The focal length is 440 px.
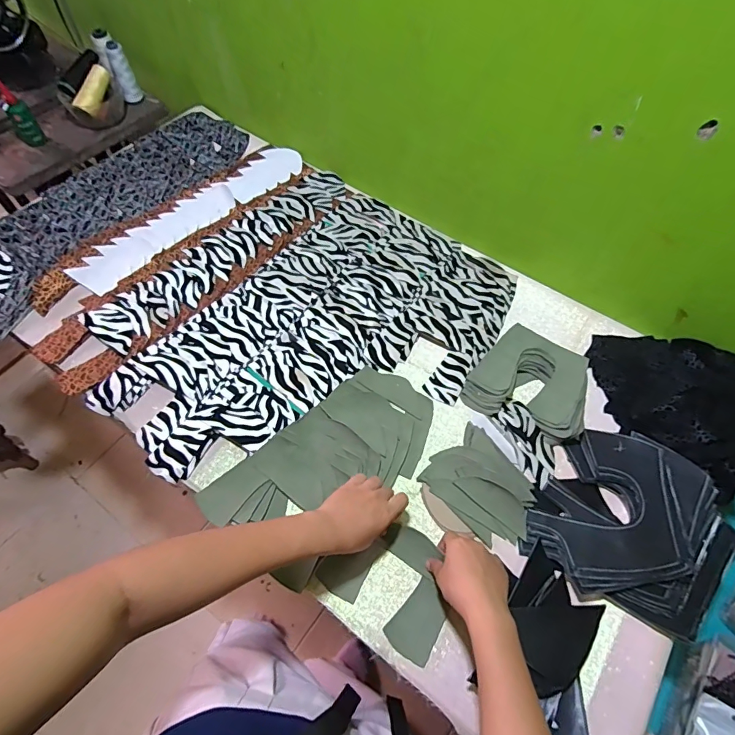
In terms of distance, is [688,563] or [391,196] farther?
[391,196]

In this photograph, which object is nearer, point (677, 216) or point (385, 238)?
point (677, 216)

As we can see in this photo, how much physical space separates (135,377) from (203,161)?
514mm

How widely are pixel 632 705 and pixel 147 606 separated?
49.2 cm

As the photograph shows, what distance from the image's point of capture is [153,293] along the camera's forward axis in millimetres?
726

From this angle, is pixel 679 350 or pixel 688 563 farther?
pixel 679 350

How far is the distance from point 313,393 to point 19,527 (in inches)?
47.07

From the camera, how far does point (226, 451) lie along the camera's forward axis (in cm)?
59.6

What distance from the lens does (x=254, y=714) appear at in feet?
1.367

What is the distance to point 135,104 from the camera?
1.009m

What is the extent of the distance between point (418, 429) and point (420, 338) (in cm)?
15.2

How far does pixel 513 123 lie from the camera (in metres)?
0.623

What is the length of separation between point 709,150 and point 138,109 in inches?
44.08

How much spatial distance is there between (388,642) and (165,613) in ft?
0.883

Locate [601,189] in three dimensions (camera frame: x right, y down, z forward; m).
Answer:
(0.319, -0.243, 0.594)

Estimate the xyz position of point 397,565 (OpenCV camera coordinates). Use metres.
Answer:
(0.037, 0.244, 0.536)

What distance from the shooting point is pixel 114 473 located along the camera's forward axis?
1331 mm

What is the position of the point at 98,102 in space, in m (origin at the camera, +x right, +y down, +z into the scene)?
(-0.586, -0.577, 0.949)

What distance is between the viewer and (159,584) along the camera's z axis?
325 mm

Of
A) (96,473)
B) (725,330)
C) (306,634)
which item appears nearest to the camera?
(725,330)

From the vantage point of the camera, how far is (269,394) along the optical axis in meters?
0.634

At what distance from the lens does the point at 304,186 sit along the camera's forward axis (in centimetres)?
87.5

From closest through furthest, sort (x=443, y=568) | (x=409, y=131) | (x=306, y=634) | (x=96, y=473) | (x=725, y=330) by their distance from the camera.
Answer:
(x=443, y=568), (x=725, y=330), (x=409, y=131), (x=306, y=634), (x=96, y=473)
